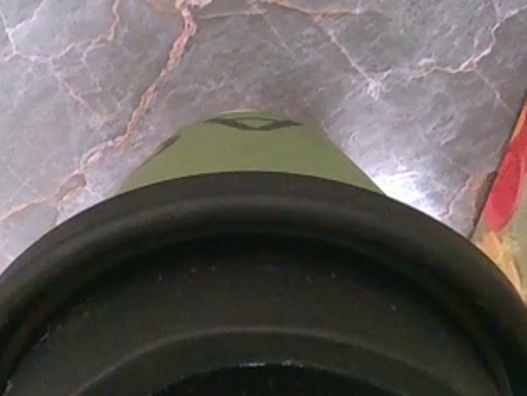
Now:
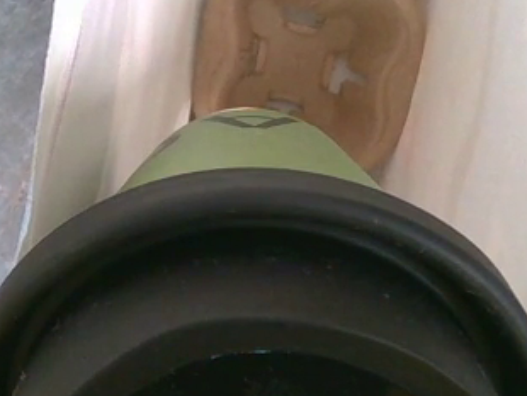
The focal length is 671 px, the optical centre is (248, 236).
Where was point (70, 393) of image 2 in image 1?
on the gripper
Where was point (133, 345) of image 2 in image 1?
on the gripper
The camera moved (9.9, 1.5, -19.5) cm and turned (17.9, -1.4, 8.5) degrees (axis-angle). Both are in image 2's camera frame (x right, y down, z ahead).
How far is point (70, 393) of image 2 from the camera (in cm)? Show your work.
Same point in image 1: it moves with the camera, so can't triangulate
Depth ≈ 7.2 cm
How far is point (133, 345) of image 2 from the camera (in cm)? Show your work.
Same point in image 1: it moves with the camera, so can't triangulate
Depth ≈ 7.1 cm
